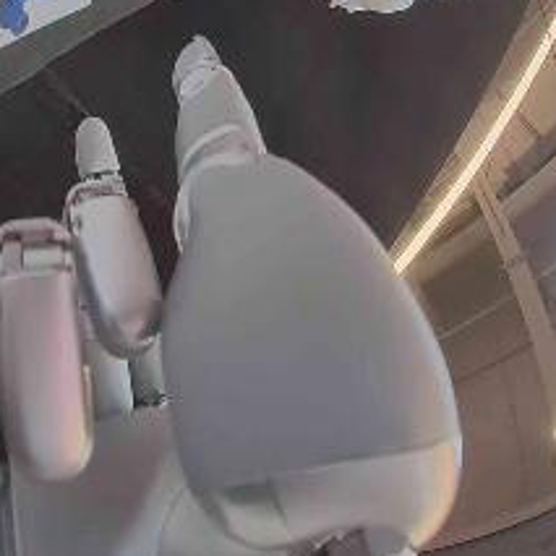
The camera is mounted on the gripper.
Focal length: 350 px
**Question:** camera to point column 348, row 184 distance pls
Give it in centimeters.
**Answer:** 122

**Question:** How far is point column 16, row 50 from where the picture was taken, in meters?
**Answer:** 0.22

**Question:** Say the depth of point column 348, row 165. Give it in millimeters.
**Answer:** 1194

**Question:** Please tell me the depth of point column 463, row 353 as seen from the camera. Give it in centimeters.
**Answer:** 277

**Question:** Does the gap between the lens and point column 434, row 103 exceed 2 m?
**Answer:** no

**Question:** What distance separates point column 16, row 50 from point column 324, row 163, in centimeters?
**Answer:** 103

